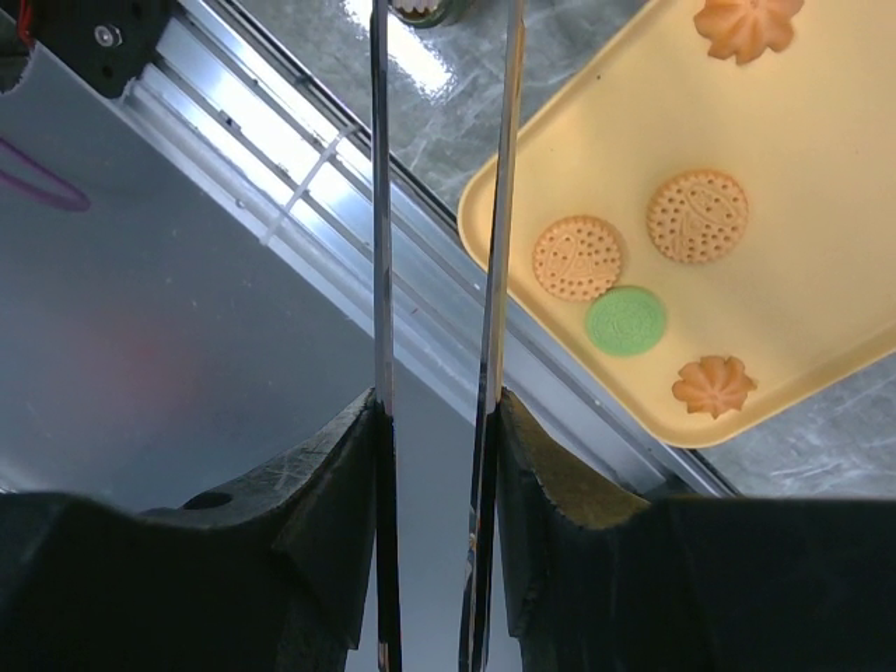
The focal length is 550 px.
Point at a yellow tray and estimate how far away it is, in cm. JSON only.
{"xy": [798, 122], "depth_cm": 25.6}
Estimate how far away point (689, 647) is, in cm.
2.9
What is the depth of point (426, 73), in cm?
27.8
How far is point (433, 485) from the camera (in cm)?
41.6
